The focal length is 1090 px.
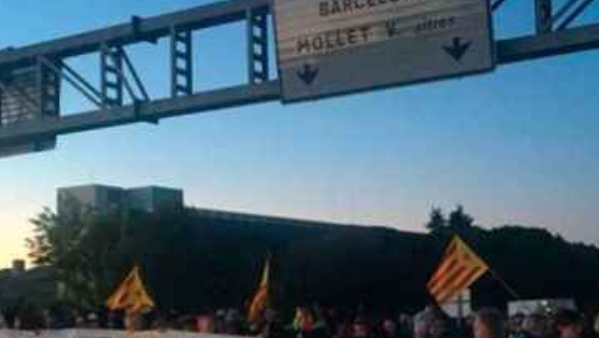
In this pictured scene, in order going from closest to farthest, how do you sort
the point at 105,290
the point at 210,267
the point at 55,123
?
1. the point at 55,123
2. the point at 105,290
3. the point at 210,267

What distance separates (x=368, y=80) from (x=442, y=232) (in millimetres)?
56033

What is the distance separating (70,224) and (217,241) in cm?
1116

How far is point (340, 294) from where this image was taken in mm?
54653

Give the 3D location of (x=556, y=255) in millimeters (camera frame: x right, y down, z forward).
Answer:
(18565, 6259, 78113)

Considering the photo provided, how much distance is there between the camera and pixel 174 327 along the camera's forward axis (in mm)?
12110

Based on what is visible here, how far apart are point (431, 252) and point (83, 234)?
32.6 metres

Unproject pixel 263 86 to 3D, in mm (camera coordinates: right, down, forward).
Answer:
(-469, -1085, 14595)

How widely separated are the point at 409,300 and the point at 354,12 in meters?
48.0

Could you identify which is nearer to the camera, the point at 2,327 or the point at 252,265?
the point at 2,327

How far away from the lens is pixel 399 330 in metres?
12.8

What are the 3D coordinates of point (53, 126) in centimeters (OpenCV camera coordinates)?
(-377, -64, 1702)

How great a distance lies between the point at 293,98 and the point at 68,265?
2036cm

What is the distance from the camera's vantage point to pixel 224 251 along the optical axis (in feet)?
144

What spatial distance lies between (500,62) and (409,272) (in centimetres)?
4739

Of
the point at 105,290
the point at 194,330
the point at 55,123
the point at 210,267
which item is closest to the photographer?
the point at 194,330

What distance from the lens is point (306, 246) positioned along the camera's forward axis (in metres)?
54.1

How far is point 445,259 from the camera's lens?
501 inches

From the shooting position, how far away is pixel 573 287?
7743 cm

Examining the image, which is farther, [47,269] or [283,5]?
[47,269]

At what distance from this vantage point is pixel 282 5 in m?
13.9

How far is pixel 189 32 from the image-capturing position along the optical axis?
1571 centimetres
